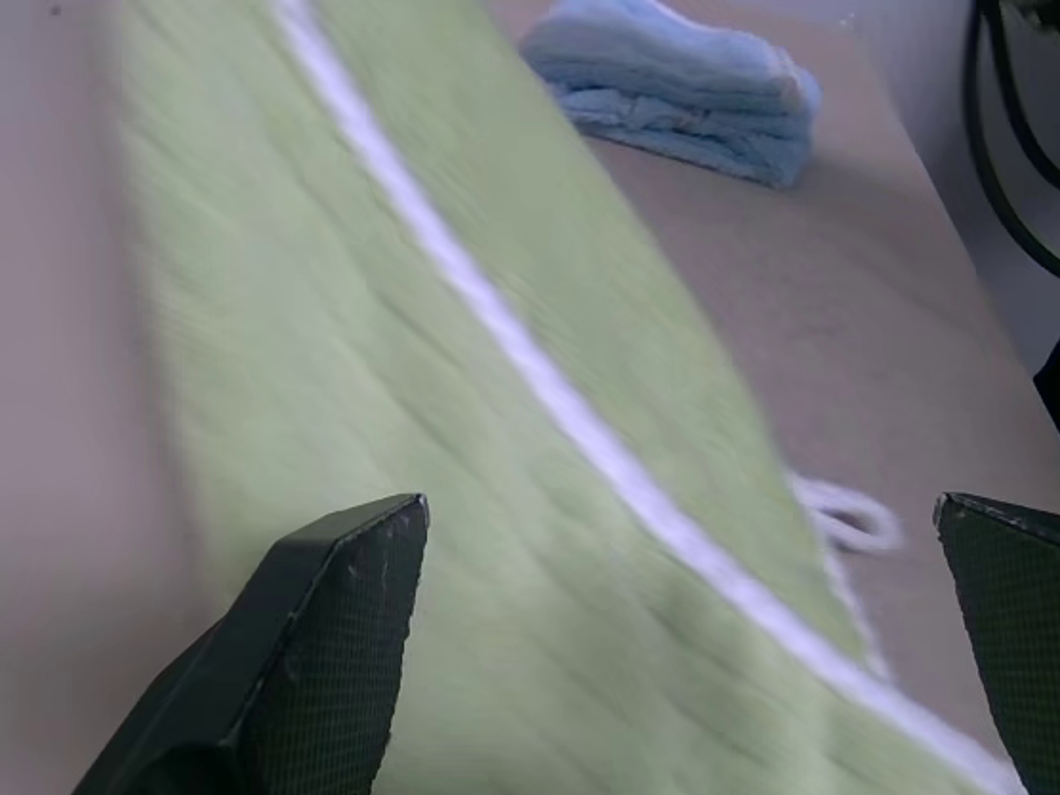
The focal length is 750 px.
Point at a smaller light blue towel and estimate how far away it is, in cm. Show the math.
Location: (654, 81)
Endpoints: (524, 39), (812, 122)
Apparent size = sqrt((812 - 524)^2 + (122 - 39)^2) = 300 px
Actual size ≈ 14.6 cm
Depth = focal length * actual size / apparent size = 750 * 14.6 / 300 = 36.5 cm
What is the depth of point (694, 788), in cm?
13.7
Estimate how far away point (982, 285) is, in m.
0.340
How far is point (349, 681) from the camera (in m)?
0.073
